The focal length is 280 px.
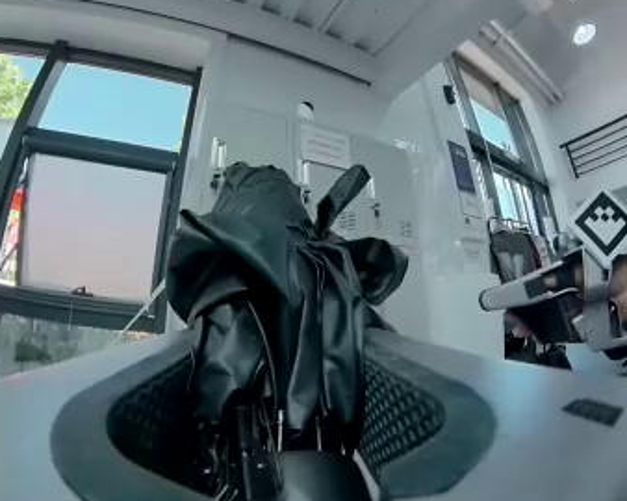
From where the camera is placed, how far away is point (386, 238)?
1.114m

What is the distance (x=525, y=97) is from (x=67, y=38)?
25.610ft

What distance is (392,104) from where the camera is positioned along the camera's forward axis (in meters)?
2.115

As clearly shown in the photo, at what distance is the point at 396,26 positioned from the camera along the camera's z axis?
1655 mm

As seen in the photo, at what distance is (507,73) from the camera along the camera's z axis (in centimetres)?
458.1

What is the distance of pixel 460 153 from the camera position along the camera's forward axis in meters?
2.503

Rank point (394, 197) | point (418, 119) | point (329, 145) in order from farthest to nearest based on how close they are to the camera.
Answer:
point (418, 119)
point (394, 197)
point (329, 145)

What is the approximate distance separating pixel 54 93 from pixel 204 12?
109.5 cm

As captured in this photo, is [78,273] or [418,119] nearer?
[78,273]

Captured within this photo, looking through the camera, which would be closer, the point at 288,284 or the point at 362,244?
the point at 288,284

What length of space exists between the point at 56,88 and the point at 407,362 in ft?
7.018

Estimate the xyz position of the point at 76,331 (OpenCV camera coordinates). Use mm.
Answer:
(-1238, 495, 1203)

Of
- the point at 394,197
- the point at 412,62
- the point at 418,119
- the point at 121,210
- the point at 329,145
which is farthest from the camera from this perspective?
the point at 418,119

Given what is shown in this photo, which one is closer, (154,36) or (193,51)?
(154,36)

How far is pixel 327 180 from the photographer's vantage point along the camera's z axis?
100.3 cm

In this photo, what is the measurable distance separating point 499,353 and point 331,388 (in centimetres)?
166.7

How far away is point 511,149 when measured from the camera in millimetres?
4139

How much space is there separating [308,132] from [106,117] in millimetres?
1293

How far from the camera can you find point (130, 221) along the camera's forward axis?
4.459 ft

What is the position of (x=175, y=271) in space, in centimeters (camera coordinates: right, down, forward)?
(-5.3, 1.0, 10.1)

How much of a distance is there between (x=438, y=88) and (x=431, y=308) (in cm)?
256.2

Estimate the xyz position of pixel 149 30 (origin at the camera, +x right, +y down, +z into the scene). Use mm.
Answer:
(-962, -1295, 1163)

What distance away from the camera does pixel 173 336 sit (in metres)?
0.097
